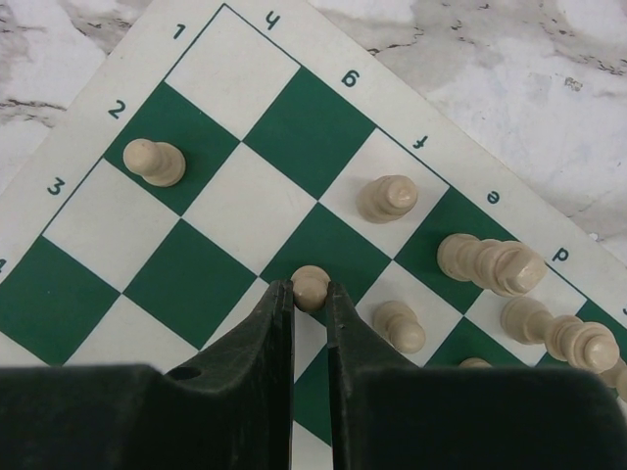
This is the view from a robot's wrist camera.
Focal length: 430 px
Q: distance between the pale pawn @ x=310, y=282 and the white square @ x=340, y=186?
4.1 cm.
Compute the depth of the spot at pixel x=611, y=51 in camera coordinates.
16.8 cm.
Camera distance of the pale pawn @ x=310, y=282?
14.8 cm.
